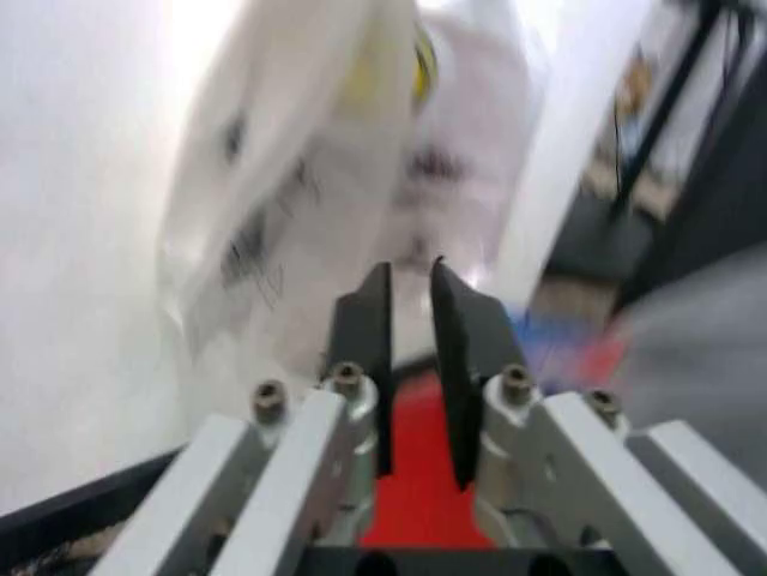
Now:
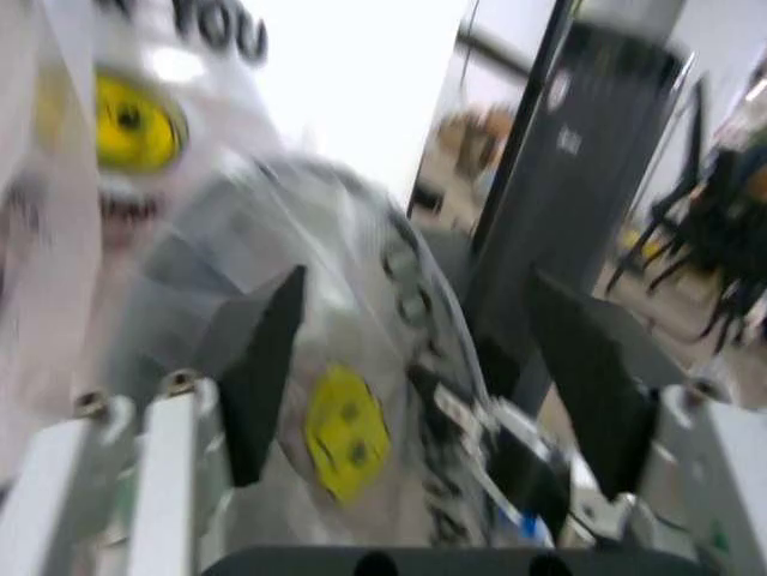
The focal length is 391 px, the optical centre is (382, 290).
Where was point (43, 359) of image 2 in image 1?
[304, 317]
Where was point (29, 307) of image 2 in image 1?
[292, 262]
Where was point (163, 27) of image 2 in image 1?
out of view
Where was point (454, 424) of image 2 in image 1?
out of view
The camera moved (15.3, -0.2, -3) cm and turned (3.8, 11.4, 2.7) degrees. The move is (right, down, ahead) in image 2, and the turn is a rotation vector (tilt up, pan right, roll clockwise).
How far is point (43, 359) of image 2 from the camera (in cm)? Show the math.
Same point in image 1: (304, 317)
Lens distortion: small, but non-square pixels can throw off triangulation
Estimated depth ≈ 30.4 cm
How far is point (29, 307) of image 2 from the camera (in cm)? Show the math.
Same point in image 1: (292, 262)
Lens distortion: small
With the camera's turn undone = (292, 262) rotated by (-3.8, -11.4, -2.7) degrees = (205, 293)
Shift in x = 205 − 29 = 176 px
Pixels from centre = 205 − 382 = -177 px
Depth = (focal length × move right − pixels from centre × move ahead) / shift = (391 × 15.3 − (-177) × (-3)) / 176 = (5982.3 − 531) / 176 = 5451.3 / 176 = 31.0 cm
